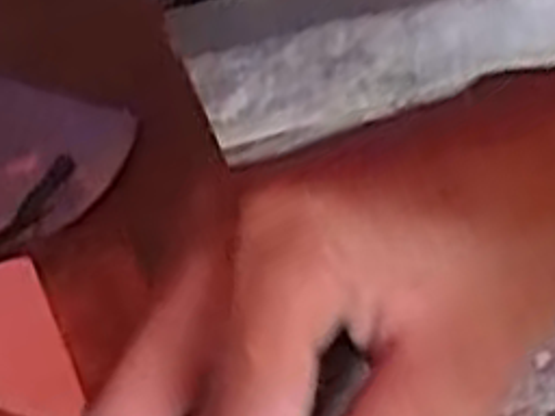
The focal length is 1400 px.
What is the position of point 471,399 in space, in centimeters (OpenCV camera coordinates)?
(3.9, 3.9, 28.6)

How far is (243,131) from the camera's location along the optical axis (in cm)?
179.3

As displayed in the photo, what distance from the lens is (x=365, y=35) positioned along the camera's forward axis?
183.3 centimetres

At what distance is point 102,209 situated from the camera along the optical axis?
0.595 meters

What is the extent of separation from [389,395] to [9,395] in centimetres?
25.2

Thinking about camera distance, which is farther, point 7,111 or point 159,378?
point 7,111

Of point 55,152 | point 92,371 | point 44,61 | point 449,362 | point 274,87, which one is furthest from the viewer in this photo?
point 274,87

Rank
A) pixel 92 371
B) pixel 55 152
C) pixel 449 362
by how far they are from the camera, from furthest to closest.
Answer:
pixel 55 152, pixel 92 371, pixel 449 362

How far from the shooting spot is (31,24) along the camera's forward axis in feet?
2.486

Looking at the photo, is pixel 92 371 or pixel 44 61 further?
pixel 44 61

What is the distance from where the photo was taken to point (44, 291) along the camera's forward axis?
1.785ft

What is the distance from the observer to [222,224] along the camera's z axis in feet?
0.932

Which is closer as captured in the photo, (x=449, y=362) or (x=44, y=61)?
(x=449, y=362)

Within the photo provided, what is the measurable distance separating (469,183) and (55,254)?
1.009 feet

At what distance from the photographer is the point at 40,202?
577mm

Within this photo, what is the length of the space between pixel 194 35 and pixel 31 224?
1.226m

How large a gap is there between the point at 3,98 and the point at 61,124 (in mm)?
42

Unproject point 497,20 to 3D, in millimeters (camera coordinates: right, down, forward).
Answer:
(291, -248, 1889)

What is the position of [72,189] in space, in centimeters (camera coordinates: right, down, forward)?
(-8.8, -0.8, 59.7)

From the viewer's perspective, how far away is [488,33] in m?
1.887

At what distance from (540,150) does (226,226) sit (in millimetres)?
71

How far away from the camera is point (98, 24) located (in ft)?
2.502

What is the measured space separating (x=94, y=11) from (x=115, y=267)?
0.254 meters
